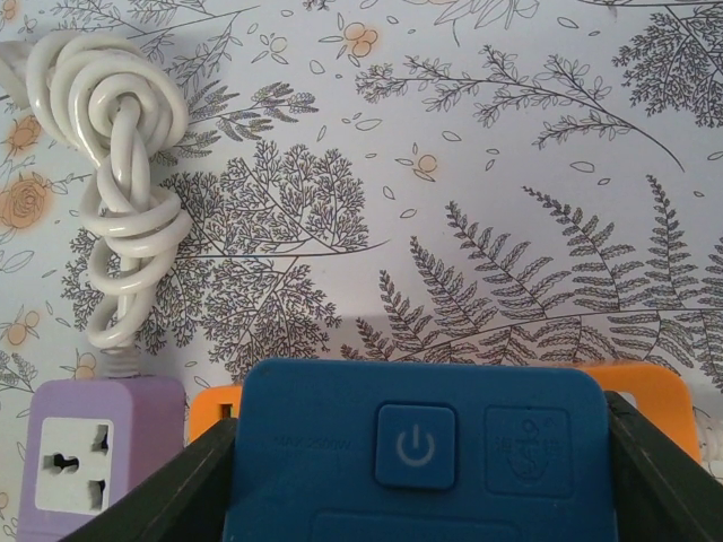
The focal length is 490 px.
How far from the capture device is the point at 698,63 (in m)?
0.171

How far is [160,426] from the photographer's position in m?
0.193

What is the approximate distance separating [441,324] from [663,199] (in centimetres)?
9.1

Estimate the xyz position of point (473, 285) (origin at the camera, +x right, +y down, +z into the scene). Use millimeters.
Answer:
(43, 5, 182)

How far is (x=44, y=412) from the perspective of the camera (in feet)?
0.630

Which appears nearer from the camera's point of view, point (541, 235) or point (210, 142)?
point (541, 235)

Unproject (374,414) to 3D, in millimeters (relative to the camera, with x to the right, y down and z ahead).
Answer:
(2, 23, 76)

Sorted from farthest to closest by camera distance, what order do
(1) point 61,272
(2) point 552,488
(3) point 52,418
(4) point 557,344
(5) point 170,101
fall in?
1. (1) point 61,272
2. (5) point 170,101
3. (3) point 52,418
4. (4) point 557,344
5. (2) point 552,488

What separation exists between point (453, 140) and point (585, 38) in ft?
0.208

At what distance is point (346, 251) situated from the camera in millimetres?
199

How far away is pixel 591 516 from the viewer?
71mm

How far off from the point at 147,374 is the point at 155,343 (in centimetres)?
1.4

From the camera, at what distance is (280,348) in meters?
0.200

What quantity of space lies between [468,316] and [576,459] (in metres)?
0.108

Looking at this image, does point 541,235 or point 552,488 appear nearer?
point 552,488

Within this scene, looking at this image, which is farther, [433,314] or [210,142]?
[210,142]

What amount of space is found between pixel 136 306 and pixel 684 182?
215 mm

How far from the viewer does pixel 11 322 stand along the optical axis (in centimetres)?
24.5

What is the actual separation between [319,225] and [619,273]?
117mm

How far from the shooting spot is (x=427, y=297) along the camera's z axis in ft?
0.610

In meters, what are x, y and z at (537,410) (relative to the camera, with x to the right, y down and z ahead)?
(0.028, 0.022, 0.075)

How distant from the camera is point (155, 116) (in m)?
0.209

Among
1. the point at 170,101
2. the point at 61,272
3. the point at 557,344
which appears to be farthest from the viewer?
the point at 61,272
